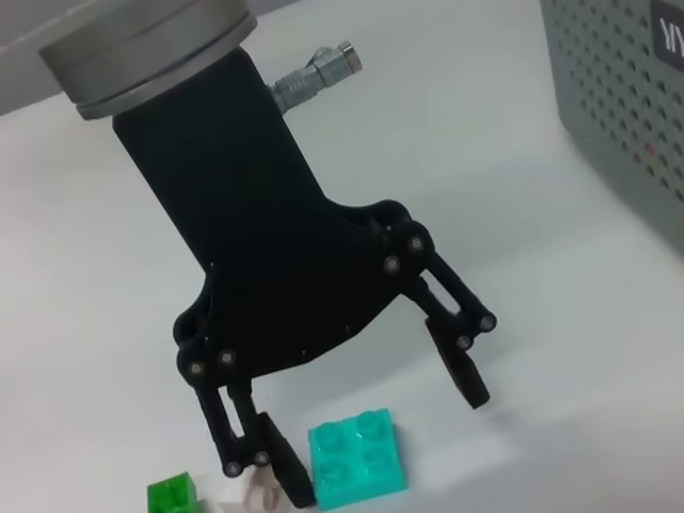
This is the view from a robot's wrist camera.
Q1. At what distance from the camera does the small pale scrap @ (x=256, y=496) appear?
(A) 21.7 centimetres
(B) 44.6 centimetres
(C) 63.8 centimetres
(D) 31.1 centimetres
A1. D

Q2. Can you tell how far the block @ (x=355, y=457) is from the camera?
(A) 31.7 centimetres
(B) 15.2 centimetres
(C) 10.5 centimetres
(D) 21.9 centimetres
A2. A

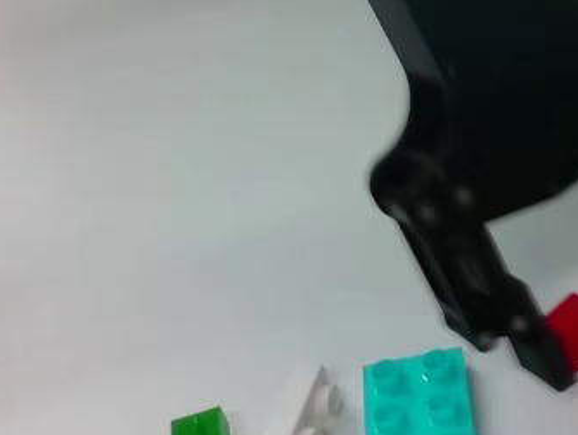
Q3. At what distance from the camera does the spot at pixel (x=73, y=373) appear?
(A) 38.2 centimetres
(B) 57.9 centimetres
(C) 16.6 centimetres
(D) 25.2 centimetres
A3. A

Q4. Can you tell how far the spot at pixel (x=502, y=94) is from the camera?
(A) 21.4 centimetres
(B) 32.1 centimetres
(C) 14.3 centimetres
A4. A

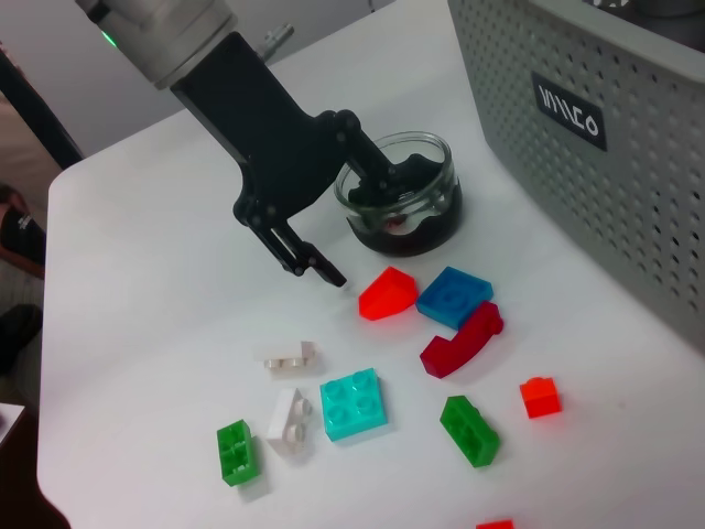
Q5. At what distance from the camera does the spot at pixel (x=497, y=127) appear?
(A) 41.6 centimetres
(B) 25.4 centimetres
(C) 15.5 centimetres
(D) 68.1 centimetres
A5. A

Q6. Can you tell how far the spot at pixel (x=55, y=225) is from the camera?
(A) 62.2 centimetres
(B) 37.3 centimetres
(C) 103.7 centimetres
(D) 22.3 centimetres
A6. A

